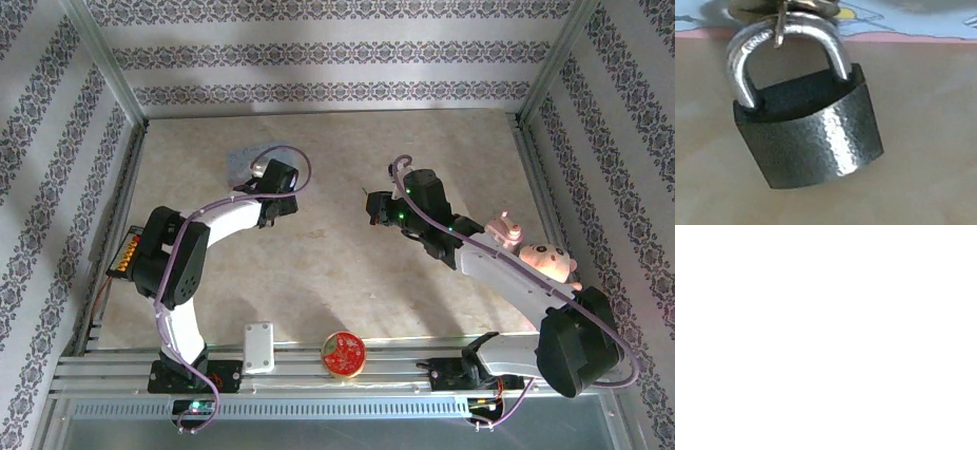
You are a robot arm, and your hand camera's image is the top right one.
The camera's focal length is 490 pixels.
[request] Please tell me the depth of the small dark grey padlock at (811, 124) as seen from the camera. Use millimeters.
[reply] 109
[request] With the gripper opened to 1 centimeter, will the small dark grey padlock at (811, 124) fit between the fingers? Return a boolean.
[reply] false
